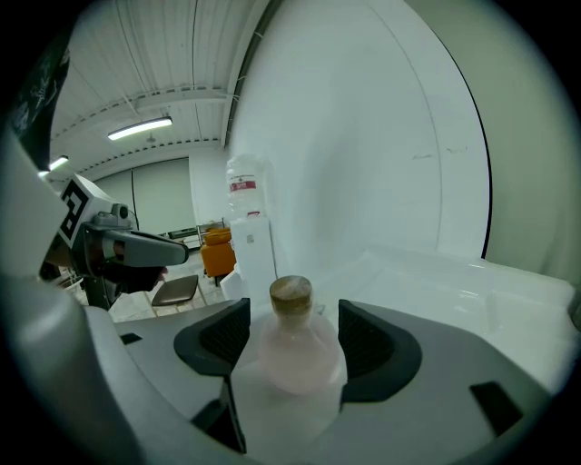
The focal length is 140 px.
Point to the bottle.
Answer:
(295, 355)

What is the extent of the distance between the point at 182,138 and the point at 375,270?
4305 mm

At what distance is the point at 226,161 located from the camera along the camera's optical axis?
3.265m

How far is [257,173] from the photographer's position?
96.8 cm

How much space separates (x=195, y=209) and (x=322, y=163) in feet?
12.315

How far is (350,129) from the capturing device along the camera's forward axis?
0.321 m

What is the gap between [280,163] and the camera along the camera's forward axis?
72.8 cm

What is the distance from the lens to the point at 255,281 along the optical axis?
1053 millimetres

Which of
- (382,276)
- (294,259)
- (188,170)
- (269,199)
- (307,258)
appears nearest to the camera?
(382,276)

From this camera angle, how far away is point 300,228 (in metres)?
0.671

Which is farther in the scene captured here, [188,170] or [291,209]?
[188,170]

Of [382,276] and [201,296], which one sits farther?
[201,296]

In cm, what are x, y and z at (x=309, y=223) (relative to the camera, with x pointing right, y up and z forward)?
(7.7, 3.3, 59.4)

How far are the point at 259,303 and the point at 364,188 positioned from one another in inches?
46.08

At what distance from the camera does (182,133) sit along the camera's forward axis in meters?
2.272

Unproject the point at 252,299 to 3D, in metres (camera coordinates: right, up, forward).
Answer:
(-0.326, -0.572, 1.066)

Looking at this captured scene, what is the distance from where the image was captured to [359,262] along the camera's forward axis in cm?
29.0

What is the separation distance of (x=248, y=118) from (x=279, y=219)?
1.275m
